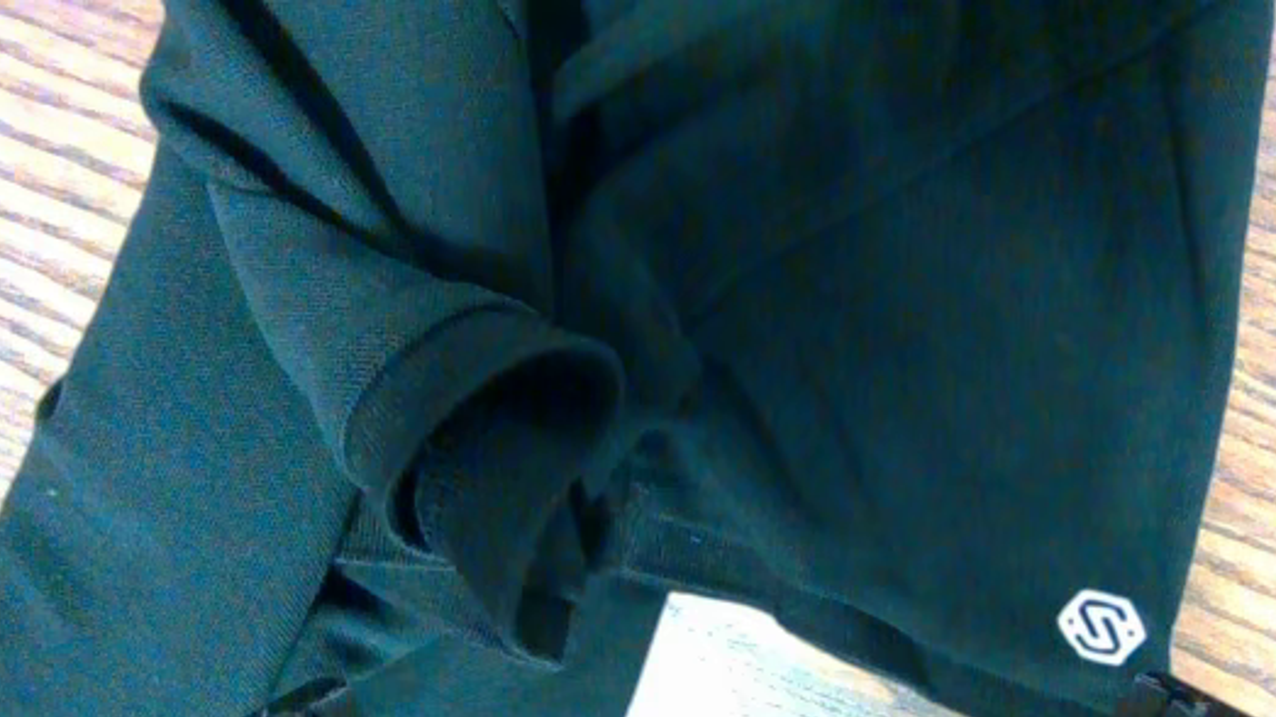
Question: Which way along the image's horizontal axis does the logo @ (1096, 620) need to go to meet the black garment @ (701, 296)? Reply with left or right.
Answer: Left

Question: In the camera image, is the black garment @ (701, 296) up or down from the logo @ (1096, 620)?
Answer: Up

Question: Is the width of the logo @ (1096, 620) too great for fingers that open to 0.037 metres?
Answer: No

